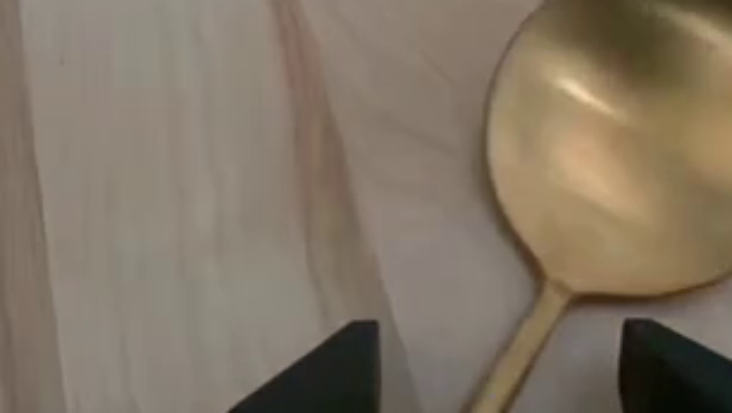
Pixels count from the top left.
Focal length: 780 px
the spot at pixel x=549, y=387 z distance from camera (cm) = 10.8
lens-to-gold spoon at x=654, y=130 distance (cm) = 11.6
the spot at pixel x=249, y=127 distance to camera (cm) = 12.6
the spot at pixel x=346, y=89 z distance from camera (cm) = 12.9
